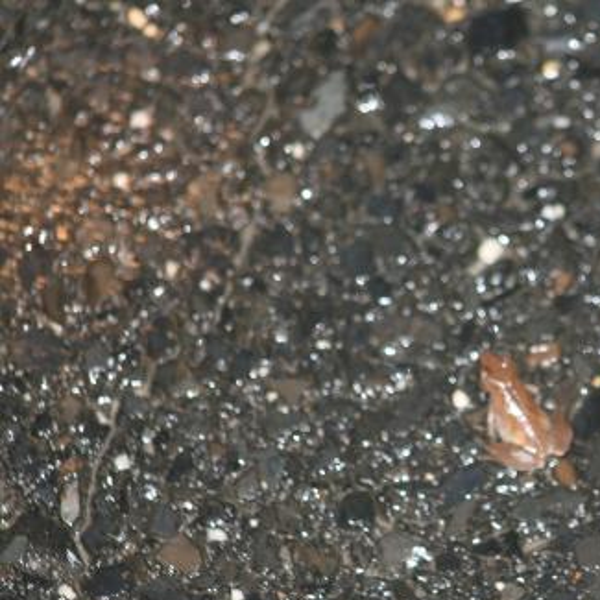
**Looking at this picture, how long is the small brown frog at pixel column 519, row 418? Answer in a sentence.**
End to end, the small brown frog at pixel column 519, row 418 spans about 2.6 cm.

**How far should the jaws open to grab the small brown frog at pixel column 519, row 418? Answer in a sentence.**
The small brown frog at pixel column 519, row 418 is roughly 1.7 cm across.

